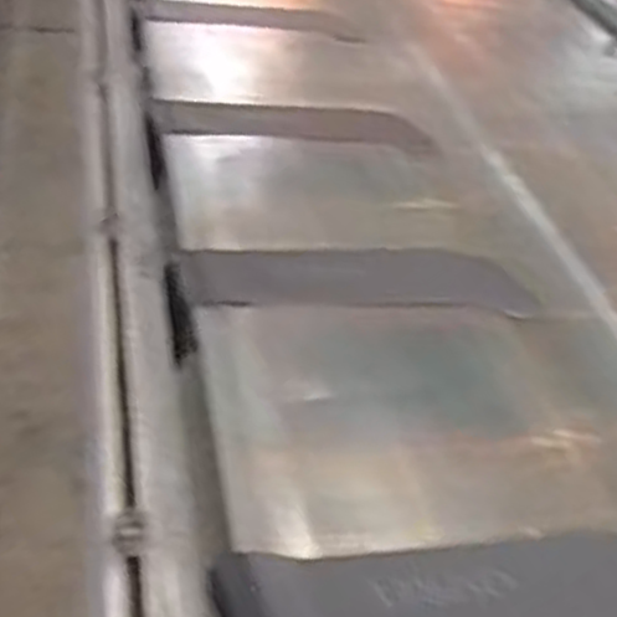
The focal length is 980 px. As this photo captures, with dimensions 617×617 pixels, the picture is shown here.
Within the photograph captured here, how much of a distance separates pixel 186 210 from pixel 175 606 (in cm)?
70.1

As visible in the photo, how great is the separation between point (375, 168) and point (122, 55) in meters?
0.626

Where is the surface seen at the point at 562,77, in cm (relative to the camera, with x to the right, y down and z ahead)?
(56.4, -51.1, 213.2)

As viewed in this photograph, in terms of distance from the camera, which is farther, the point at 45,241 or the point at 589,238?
the point at 45,241

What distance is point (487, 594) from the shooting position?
0.951m

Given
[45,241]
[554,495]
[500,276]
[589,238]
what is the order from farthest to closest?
1. [45,241]
2. [589,238]
3. [500,276]
4. [554,495]

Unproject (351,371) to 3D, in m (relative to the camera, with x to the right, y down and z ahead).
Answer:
(0.055, 0.079, 1.229)

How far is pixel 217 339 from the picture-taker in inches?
50.47

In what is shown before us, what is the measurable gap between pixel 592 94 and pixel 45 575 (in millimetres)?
1458

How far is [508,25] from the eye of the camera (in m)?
2.360

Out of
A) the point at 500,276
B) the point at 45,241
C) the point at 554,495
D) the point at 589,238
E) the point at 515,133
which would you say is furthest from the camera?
the point at 45,241

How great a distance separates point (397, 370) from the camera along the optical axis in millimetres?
1237

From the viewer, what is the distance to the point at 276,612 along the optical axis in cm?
95.3

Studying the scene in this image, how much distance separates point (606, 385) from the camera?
1.250 metres

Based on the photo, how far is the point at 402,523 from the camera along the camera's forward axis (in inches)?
40.69

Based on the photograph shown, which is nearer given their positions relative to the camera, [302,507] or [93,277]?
[302,507]

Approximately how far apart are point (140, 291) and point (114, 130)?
1.423ft

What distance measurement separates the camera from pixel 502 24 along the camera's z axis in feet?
7.709

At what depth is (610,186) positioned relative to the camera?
1718mm

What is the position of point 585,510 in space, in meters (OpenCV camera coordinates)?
(0.309, 0.225, 1.085)

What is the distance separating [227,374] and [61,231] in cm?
150.1

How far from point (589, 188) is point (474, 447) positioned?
2.423 feet

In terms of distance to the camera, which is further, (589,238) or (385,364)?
(589,238)
